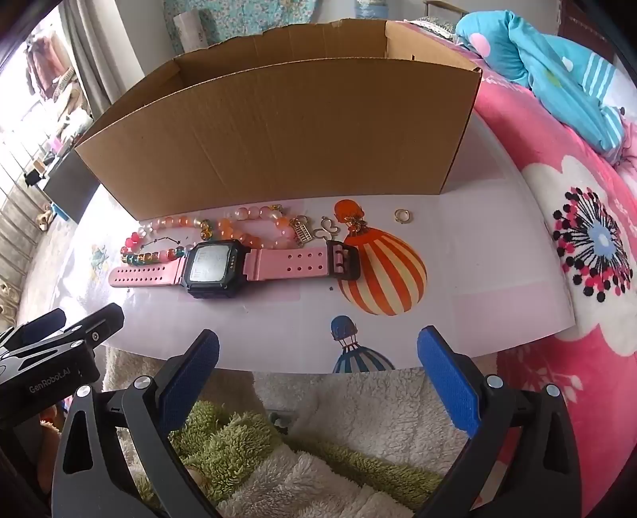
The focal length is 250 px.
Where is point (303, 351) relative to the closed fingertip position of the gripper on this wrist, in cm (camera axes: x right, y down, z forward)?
(-0.9, 2.1, 2.2)

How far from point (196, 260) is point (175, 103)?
0.12 m

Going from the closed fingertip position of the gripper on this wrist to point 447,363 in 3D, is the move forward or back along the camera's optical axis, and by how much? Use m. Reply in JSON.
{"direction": "back", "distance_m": 0.049}

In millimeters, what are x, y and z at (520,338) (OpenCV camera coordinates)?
(154, 57, 130)

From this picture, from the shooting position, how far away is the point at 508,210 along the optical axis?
17.7 centimetres

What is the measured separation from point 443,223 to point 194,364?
19.7cm

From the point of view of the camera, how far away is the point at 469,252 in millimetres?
167

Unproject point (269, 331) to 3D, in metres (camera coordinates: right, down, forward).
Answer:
(-0.032, 0.046, 0.159)

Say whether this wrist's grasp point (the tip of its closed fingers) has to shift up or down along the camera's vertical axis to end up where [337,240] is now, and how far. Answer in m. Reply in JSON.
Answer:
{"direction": "up", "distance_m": 0.054}

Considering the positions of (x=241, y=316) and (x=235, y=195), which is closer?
(x=241, y=316)

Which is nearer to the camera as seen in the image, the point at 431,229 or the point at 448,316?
the point at 448,316

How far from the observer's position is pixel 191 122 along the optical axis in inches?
4.97

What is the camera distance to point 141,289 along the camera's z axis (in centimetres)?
18.6

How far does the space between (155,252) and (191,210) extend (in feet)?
0.18

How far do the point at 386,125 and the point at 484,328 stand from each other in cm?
15.4

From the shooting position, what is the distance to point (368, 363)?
0.14 metres

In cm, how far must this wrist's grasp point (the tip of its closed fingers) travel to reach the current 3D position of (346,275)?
4.9

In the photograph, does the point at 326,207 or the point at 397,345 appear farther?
the point at 326,207

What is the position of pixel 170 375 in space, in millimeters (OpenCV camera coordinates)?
(-52, 40, 70)

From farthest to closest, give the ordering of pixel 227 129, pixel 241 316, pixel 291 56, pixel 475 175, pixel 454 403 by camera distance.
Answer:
1. pixel 291 56
2. pixel 475 175
3. pixel 241 316
4. pixel 227 129
5. pixel 454 403

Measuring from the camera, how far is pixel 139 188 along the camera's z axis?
178mm

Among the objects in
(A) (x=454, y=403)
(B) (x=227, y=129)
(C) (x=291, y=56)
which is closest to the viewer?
(A) (x=454, y=403)

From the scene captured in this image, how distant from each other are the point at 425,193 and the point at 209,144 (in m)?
0.18

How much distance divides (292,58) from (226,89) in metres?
0.26

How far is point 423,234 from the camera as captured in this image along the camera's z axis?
0.18 m

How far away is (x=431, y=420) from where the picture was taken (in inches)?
6.17

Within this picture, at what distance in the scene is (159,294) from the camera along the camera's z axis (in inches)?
7.12
